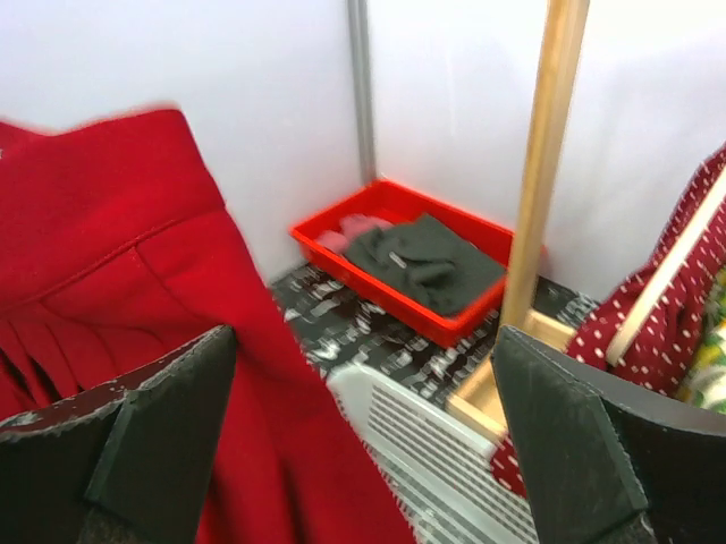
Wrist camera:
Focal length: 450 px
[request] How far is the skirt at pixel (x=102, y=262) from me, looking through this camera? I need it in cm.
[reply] 15 centimetres
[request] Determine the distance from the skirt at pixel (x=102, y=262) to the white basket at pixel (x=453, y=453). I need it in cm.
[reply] 49 centimetres
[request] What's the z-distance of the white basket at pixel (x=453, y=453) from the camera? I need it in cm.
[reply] 54 centimetres
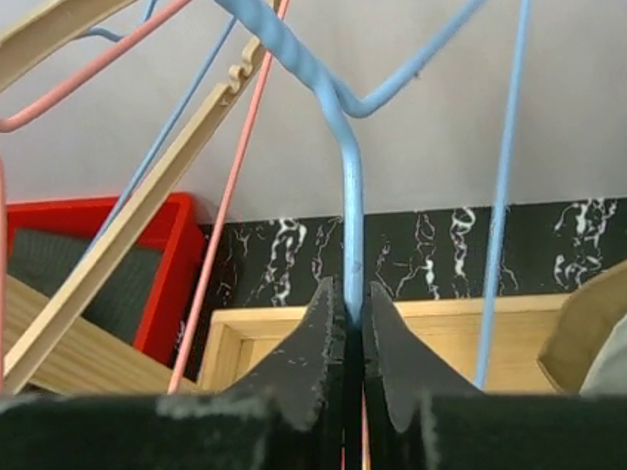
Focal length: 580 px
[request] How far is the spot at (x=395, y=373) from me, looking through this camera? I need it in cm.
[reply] 9 centimetres
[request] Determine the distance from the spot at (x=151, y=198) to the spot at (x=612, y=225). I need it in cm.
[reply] 51 centimetres
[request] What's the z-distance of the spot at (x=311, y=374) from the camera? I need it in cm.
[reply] 9 centimetres
